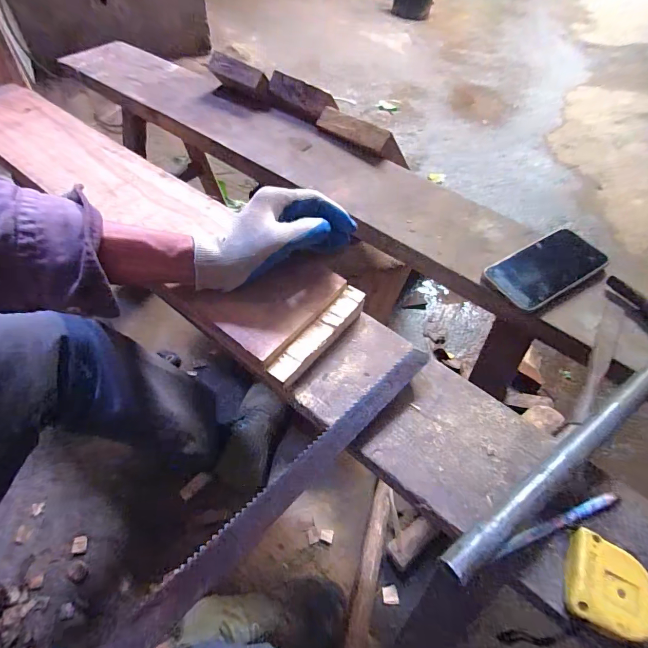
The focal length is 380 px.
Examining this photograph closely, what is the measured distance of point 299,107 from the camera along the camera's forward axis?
66.1 cm

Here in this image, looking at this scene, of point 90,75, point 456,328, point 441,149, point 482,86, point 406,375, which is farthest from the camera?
point 482,86

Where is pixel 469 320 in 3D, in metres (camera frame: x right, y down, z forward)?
(0.401, -0.009, 1.047)

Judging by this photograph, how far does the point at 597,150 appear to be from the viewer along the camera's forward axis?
159.7cm

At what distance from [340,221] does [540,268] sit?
0.275 m

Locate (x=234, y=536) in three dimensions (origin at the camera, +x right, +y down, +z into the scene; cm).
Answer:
(-16.7, 39.9, 71.1)

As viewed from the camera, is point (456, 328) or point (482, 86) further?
point (482, 86)

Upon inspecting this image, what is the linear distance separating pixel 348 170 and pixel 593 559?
1.768ft

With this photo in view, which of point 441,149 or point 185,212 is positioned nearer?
point 185,212

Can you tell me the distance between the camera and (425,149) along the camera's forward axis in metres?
1.602

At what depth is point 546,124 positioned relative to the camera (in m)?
1.755

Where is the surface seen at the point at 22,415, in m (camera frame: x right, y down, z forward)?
(-0.342, 0.104, 0.430)

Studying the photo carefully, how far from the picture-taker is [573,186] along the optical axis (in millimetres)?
1460

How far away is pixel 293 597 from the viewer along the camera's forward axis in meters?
0.635

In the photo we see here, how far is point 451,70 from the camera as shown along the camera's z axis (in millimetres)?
2098

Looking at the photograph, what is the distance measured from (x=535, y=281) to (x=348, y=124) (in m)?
0.384

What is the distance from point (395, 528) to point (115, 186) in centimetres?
72.2

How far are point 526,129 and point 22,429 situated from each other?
206.4cm

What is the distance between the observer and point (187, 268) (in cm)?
34.5

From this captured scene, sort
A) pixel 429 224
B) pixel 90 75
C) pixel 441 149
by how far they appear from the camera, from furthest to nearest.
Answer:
pixel 441 149, pixel 90 75, pixel 429 224

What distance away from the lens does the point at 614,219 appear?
135.0 centimetres

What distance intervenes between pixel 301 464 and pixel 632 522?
1.896 feet
